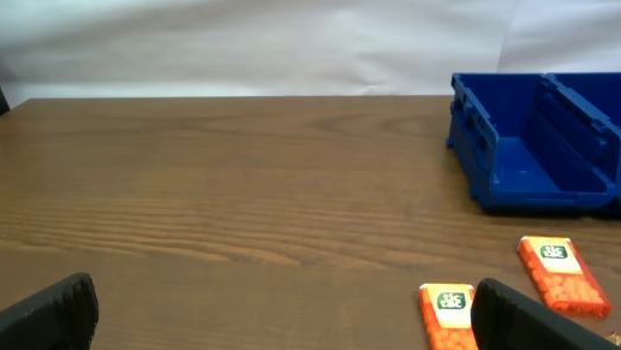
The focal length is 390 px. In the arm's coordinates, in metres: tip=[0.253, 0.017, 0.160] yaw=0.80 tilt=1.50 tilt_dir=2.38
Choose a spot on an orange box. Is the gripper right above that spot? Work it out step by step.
Orange box: at (568, 288)
Going straight down, the gripper lands: below the image
Offset right in the image ≈ 0.193 m
Offset up in the image ≈ 0.139 m
Image right, in the arm's axes = (cos(yaw), sin(yaw)) = (cos(0.80), sin(0.80)) = (0.697, 0.717)
Image up, in the arm's axes = (-sin(yaw), cos(yaw)) = (-0.717, 0.697)
Move = offset right × image right + offset up × image up = 0.193 × (0.697, 0.717) + 0.139 × (-0.717, 0.697) = (0.035, 0.235) m
New position = tip + move = (0.253, 0.017) + (0.035, 0.235) = (0.288, 0.252) m
Length of the move = √(0.035² + 0.235²) = 0.238 m
Lined up (within 0.02 m)? 0.238 ≥ 0.02, so no
